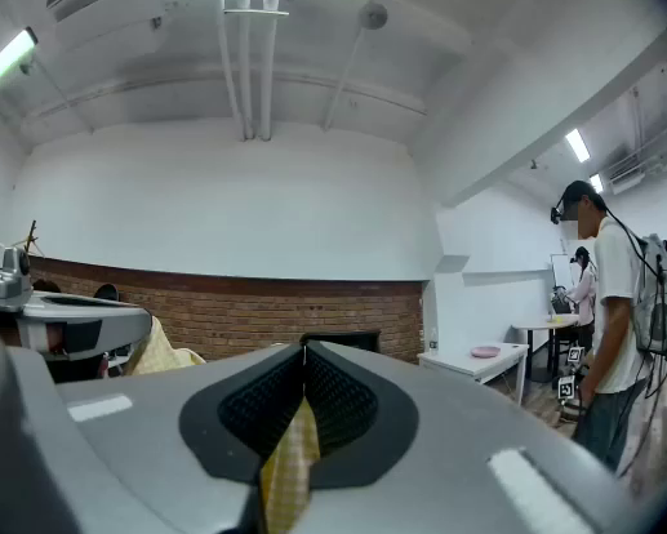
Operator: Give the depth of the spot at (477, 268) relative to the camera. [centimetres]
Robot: About 208.9 centimetres
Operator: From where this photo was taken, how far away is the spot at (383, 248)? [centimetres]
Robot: About 175.0 centimetres
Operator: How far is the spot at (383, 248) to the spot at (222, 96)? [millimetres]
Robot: About 2130 millimetres
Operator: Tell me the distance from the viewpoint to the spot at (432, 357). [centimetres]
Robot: About 149.7 centimetres
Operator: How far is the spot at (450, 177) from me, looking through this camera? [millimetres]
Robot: About 1635 millimetres
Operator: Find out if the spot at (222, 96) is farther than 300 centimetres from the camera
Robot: No
